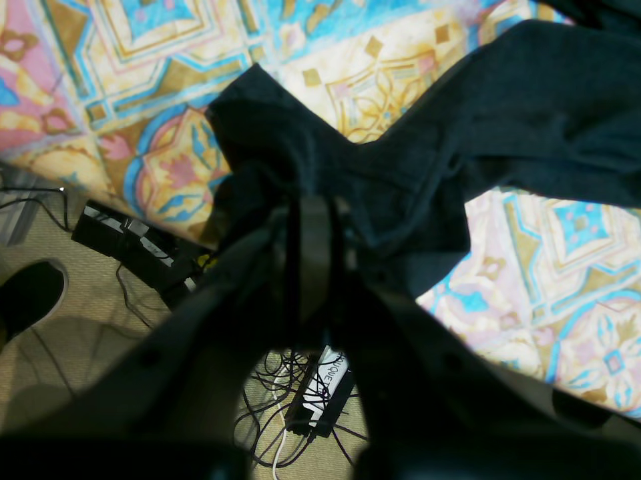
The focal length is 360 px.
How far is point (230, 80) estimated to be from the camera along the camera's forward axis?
0.165 m

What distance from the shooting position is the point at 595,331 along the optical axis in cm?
21.4

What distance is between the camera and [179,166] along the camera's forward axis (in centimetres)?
16.5

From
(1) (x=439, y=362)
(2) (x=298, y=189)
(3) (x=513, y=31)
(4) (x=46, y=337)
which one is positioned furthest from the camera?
(4) (x=46, y=337)

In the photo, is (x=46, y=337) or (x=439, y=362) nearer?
(x=439, y=362)

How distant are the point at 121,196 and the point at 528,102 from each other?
19.9 centimetres

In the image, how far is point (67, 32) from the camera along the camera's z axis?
152 millimetres

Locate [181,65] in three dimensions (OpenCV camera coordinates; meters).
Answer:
(-0.062, -0.078, 0.161)

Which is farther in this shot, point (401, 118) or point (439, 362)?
point (401, 118)

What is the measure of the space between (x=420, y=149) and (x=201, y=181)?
0.101 m

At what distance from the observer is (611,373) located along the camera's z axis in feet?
0.716

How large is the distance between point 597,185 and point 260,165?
0.180 meters

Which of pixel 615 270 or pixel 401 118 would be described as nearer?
pixel 401 118

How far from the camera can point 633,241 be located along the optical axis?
0.212 metres

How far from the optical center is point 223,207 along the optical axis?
165 millimetres

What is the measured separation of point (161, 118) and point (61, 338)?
2.730 feet

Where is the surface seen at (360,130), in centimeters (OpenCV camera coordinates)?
(1.9, -5.3, 17.6)

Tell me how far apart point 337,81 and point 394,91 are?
1.12 inches

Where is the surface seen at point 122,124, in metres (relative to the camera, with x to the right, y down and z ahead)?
(-0.088, -0.052, 0.159)

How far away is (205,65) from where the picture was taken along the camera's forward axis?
16.2cm

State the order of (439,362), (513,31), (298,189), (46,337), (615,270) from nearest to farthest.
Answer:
(439,362), (298,189), (513,31), (615,270), (46,337)

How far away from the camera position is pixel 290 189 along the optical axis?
0.147 metres

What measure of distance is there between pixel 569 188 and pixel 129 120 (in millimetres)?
223
